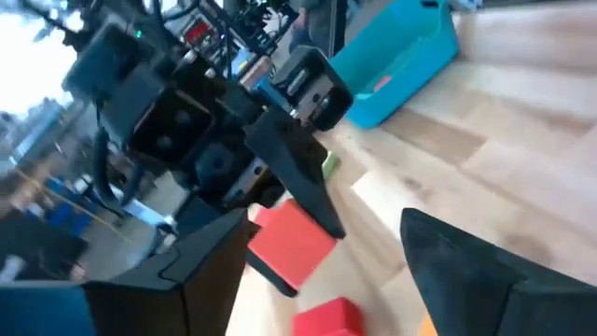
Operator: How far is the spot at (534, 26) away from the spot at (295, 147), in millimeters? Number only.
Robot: 354
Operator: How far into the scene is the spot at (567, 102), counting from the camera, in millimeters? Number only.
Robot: 261
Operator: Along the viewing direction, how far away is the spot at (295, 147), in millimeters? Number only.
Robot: 176
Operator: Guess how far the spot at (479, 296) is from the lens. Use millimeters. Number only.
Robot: 68
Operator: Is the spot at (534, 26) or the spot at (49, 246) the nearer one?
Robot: spot at (534, 26)
